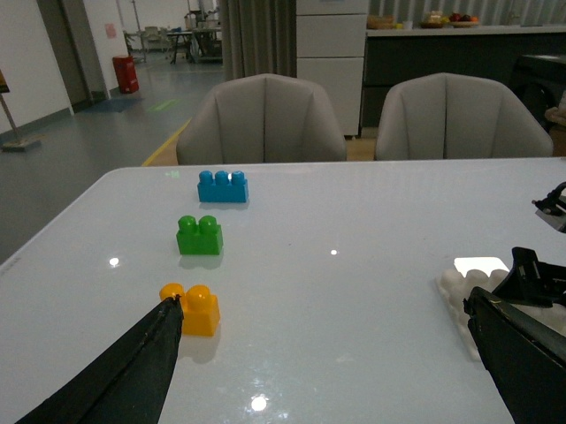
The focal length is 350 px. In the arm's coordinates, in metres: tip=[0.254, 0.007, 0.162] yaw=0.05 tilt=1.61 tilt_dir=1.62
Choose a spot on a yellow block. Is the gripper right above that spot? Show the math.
Yellow block: at (196, 307)
Spot straight below the gripper: below the image
Error right in the image ~ -0.099 m
Error up in the image ~ 0.222 m
Image right, in the arm's axes = (cos(yaw), sin(yaw)) = (cos(0.05), sin(0.05)) = (0.999, 0.050)
Image up, in the arm's axes = (-sin(yaw), cos(yaw)) = (-0.050, 0.999)
Move = error right * image right + error up * image up = -0.099 * (0.999, 0.050) + 0.222 * (-0.050, 0.999) = (-0.110, 0.217) m
Goal = tip + move = (0.254, 0.007) + (-0.110, 0.217) = (0.144, 0.224) m
Distance to move = sqrt((-0.110)**2 + 0.217**2) = 0.243 m
Lined up (within 0.02 m)? 0.243 >= 0.02, so no
